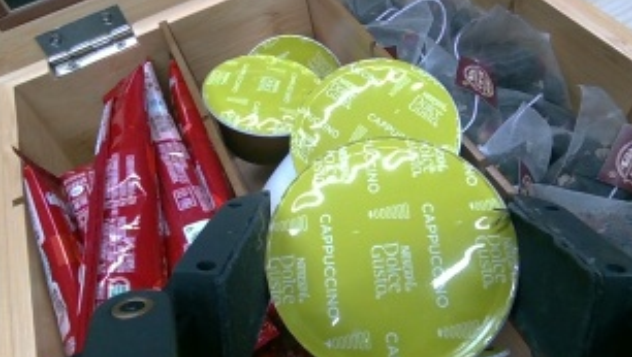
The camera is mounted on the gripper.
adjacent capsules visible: yes
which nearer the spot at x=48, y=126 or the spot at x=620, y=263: the spot at x=620, y=263
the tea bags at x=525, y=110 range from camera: 6 inches
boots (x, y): not found
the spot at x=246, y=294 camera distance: 3 inches
